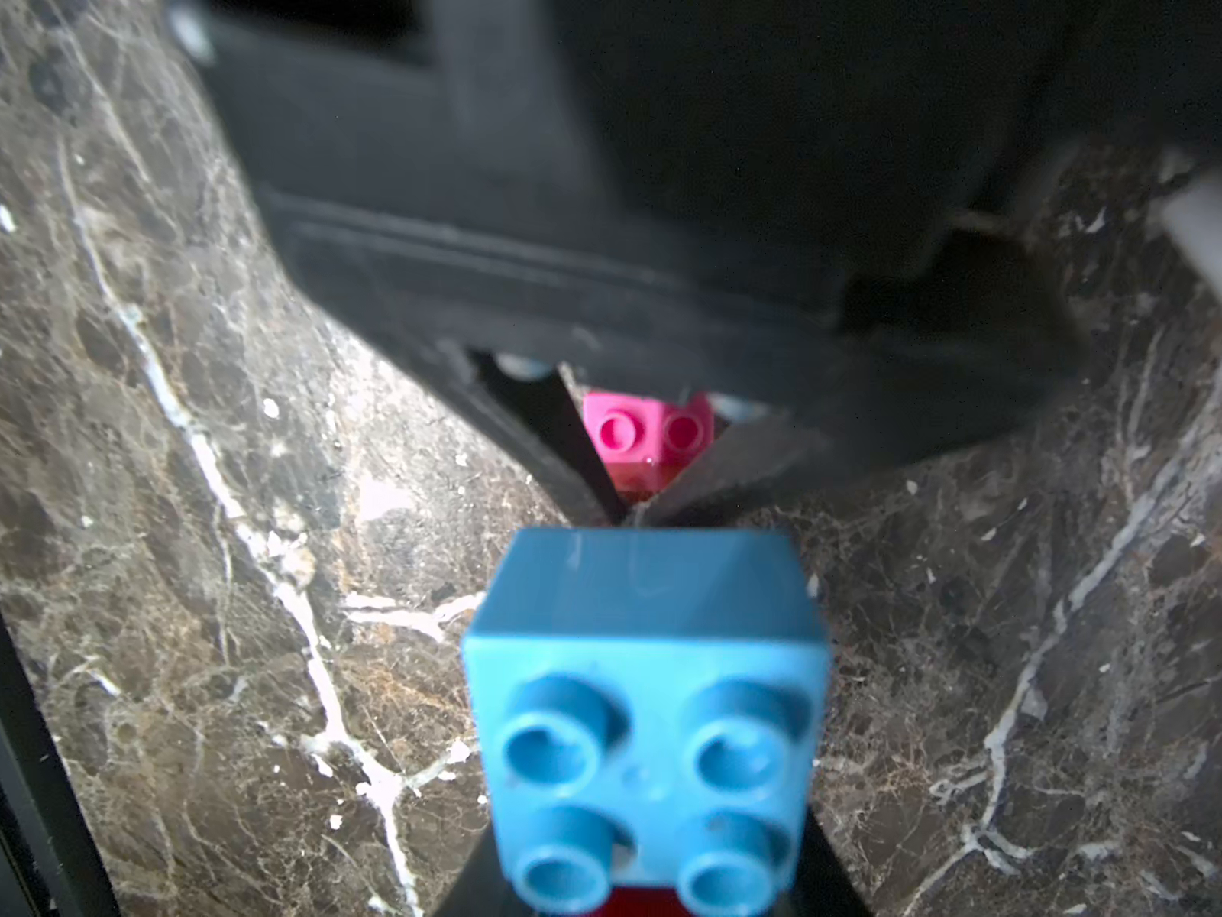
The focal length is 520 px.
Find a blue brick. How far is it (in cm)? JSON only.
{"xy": [647, 654], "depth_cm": 4.5}
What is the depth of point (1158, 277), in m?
0.134
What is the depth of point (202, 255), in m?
0.132
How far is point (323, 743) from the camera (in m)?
0.180
